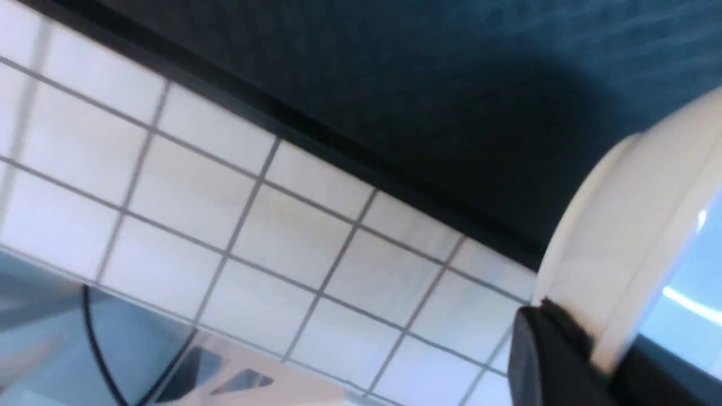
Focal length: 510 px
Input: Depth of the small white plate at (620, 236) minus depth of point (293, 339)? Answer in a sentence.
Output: That's about -16.6 cm.
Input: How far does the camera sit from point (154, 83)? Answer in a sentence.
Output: It's about 21.0 cm away.
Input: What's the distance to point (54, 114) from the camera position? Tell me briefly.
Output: Around 21.4 cm.
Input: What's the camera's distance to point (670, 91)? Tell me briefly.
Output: Depth: 21.3 cm.
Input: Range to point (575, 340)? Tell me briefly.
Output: Close to 9.4 cm.
